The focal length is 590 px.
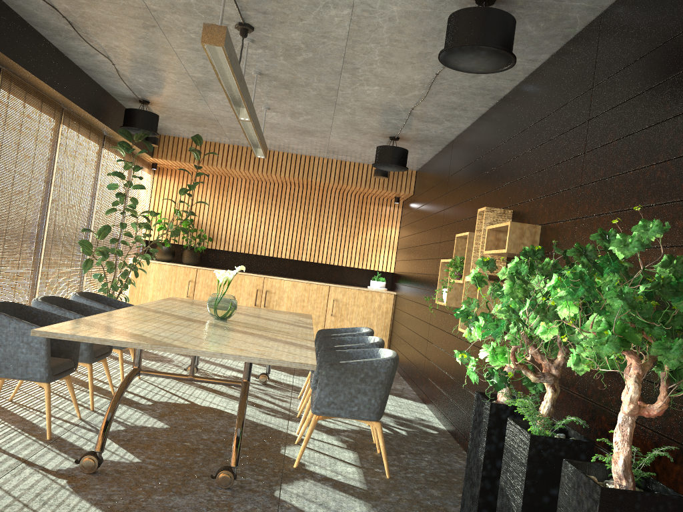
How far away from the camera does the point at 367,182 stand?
1054 cm

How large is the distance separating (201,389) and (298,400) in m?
1.11

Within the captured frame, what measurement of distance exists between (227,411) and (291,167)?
550cm

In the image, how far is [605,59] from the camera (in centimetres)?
379

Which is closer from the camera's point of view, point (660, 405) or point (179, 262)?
point (660, 405)

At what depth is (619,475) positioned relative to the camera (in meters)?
2.32

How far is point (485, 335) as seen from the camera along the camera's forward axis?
3.00 metres

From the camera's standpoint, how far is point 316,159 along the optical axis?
34.4 ft

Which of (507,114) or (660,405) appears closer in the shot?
(660,405)

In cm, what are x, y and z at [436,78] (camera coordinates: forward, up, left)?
(565, 170, -91)

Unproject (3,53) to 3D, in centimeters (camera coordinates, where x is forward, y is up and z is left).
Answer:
(527, 181, 301)

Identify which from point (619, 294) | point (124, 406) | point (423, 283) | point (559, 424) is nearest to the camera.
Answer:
point (619, 294)

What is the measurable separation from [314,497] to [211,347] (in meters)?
1.24

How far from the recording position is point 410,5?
421 cm

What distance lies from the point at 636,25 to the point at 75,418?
16.8 feet

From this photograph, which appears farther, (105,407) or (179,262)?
(179,262)

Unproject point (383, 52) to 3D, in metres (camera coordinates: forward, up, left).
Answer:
(5.17, 1.78, -0.36)

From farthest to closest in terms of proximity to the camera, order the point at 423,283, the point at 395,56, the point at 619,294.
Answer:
the point at 423,283 → the point at 395,56 → the point at 619,294

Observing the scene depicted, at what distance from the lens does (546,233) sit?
4374 mm

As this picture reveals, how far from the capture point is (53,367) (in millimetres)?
4611

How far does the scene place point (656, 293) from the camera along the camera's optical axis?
256 cm

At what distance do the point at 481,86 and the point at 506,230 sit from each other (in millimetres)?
1627

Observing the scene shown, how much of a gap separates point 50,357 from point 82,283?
173 inches
